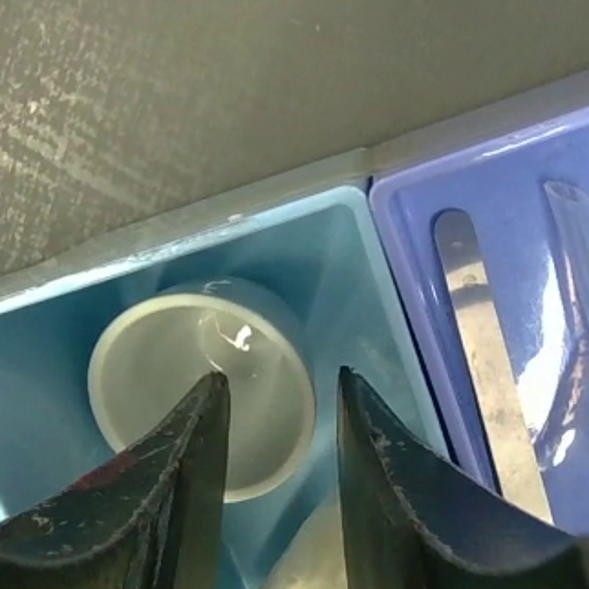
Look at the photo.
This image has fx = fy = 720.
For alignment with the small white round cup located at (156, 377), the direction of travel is left.
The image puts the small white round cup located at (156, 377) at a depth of 0.151 m.
